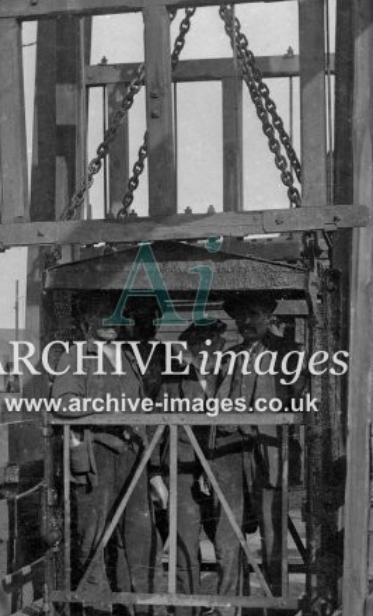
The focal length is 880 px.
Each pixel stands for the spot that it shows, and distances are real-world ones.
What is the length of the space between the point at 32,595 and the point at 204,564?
157 cm

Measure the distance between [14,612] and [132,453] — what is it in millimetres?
1229

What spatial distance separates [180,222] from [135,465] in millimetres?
1828

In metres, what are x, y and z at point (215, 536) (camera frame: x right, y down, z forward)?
(0.19, 1.49, 5.70)

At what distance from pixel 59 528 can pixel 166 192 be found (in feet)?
7.58

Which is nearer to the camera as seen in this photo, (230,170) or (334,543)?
(334,543)

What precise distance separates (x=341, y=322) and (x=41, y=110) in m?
3.53

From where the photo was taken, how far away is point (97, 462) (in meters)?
5.74

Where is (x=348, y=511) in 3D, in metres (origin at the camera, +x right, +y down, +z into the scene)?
(0.84, 1.06, 4.59)

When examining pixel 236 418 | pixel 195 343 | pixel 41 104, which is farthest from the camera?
pixel 41 104

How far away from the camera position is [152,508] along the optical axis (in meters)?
5.86

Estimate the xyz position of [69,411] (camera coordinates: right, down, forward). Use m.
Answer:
(-0.70, 0.62, 5.27)

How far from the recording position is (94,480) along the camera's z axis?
5.69 m

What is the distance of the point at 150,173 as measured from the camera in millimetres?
4753

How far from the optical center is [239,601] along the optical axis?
501cm

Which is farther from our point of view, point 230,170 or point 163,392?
point 230,170

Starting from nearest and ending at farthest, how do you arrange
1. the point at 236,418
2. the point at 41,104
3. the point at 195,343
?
the point at 236,418
the point at 195,343
the point at 41,104

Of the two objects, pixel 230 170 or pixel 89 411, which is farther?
pixel 230 170

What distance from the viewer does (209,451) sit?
5.64 m

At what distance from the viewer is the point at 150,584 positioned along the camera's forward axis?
5.68 metres

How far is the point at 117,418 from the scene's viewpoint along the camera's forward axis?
16.9ft

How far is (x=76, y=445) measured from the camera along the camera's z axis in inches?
221

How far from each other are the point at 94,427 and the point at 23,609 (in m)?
1.21
